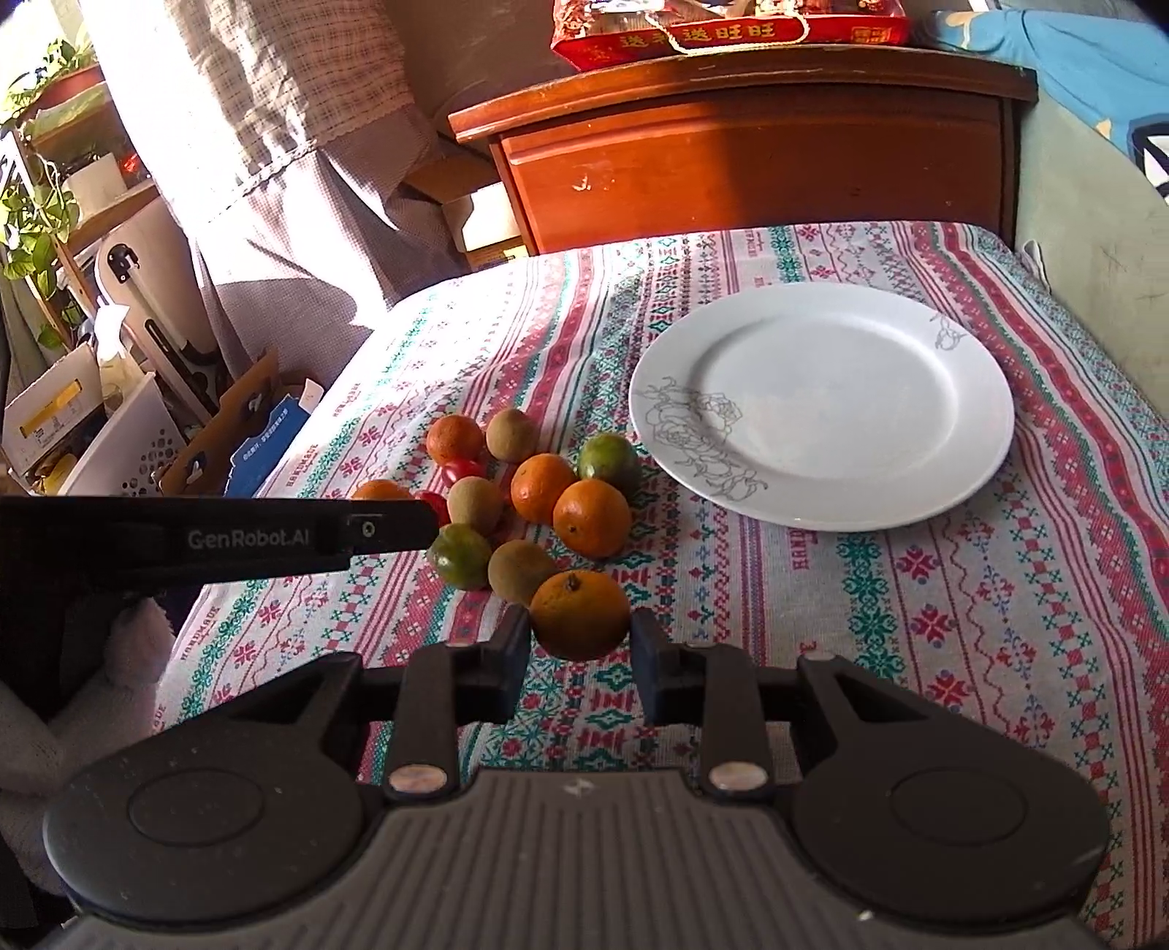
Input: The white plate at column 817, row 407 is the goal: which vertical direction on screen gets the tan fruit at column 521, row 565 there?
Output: Up
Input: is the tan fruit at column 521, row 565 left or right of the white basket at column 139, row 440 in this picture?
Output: Right
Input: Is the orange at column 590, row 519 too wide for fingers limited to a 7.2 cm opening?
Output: No
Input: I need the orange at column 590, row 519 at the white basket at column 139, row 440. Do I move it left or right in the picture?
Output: Left
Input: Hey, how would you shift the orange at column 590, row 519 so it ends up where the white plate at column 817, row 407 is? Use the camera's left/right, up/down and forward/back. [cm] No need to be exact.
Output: Right: 12 cm / up: 5 cm / forward: 4 cm
